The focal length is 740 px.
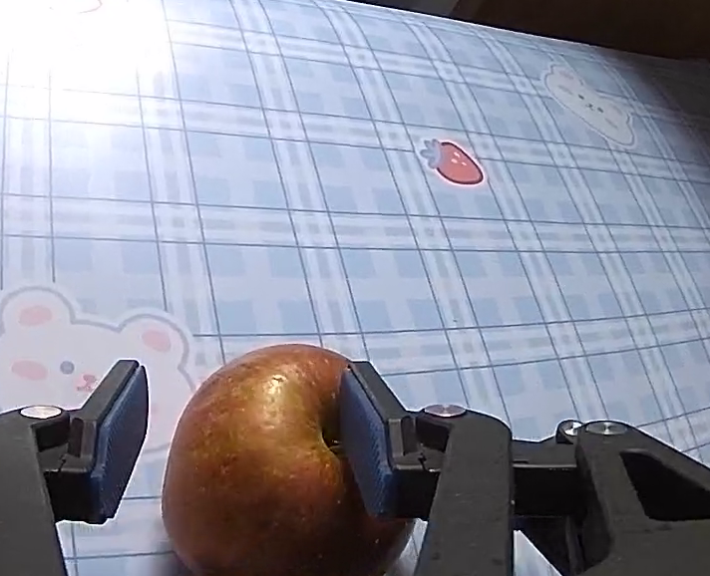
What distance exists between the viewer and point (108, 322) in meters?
0.21

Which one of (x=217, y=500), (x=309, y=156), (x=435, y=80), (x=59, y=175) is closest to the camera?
(x=217, y=500)

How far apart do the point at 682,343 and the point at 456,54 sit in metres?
0.18

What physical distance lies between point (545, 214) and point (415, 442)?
0.773 feet

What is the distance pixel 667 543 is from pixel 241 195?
8.08 inches

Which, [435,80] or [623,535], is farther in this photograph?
[435,80]

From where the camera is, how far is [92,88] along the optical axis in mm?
249

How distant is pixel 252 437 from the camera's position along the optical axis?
0.468ft

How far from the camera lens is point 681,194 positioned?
15.20 inches

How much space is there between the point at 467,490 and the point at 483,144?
263mm

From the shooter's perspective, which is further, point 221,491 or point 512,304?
point 512,304

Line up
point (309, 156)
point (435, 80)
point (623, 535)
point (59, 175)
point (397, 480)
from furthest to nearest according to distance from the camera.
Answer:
point (435, 80) → point (309, 156) → point (59, 175) → point (397, 480) → point (623, 535)

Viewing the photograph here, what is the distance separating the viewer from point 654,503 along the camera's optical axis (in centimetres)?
8.6

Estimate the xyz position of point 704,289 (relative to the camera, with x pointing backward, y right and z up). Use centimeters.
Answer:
(-34.9, 17.8, -0.5)

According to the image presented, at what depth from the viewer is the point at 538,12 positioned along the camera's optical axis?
1.716 ft

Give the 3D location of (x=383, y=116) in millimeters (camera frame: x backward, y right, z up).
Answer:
(-309, 13, 72)

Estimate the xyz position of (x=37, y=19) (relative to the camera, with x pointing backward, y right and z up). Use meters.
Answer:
(-0.254, -0.121, 0.102)

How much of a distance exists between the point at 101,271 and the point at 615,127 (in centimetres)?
29.8

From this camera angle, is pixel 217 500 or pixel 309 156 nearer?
pixel 217 500

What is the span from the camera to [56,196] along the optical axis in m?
0.22

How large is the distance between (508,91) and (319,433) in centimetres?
26.6

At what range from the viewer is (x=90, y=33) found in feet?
0.86

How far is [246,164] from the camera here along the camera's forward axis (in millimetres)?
262
